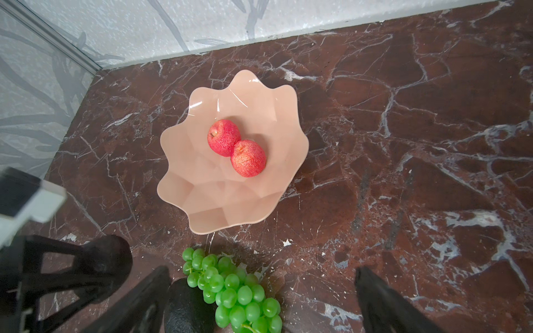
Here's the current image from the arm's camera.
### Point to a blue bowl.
not visible

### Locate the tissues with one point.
no tissues in this image

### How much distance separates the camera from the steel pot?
steel pot not found

